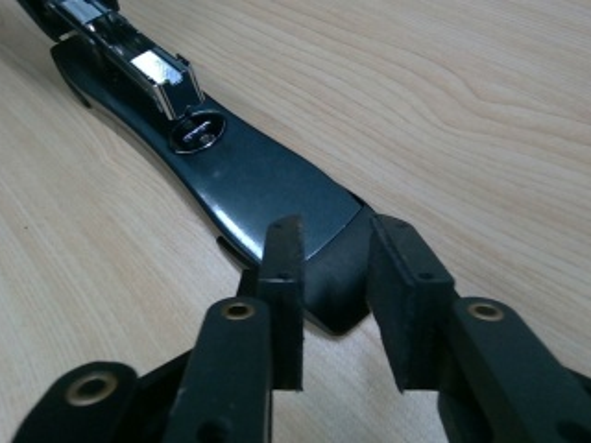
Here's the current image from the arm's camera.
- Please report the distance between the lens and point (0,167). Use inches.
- 8 in
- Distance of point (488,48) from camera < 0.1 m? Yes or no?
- no
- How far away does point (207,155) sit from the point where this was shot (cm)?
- 18 cm
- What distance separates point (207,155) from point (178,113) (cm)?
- 2 cm
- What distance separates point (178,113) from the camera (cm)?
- 17 cm
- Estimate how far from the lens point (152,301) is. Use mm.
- 156 mm
